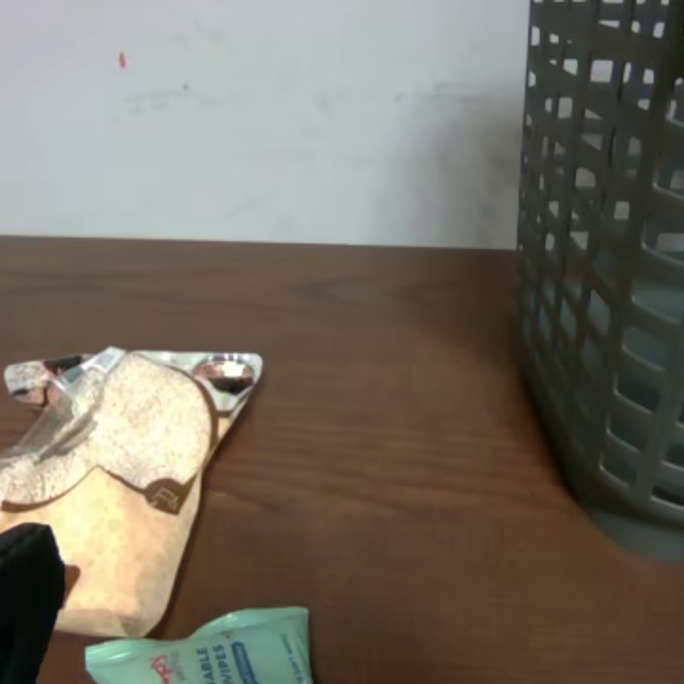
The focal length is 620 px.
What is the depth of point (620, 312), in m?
0.249
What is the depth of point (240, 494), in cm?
33.3
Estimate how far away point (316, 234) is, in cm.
61.1
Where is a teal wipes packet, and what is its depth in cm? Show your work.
Position in the image: (247, 648)
Edges: (90, 646), (306, 646)
Size in the image = 306 - 90 = 216 px
Actual size ≈ 8.2 cm
Depth = focal length * actual size / size in the image = 620 * 8.2 / 216 = 23.5 cm
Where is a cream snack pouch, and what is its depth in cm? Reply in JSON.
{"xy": [95, 475], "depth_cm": 31.0}
